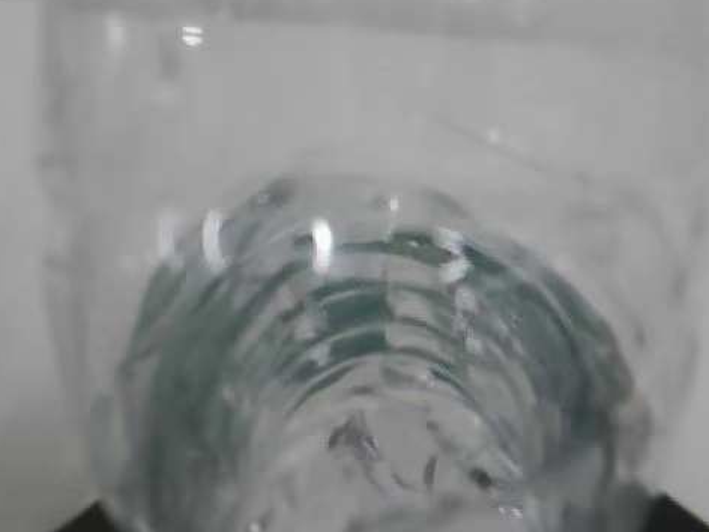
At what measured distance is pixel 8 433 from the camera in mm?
264

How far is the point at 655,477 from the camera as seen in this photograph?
229 millimetres

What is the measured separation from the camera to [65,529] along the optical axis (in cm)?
8.1

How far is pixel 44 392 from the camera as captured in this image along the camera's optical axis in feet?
0.909

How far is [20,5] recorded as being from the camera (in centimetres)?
56.9

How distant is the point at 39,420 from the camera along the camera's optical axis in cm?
26.7

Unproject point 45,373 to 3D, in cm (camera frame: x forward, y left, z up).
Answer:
(28.4, 11.6, -4.0)

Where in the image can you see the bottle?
(379, 383)

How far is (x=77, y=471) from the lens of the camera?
0.250m

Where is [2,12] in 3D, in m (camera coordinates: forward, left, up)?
(0.561, 0.260, 0.188)

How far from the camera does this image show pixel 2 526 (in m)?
0.236
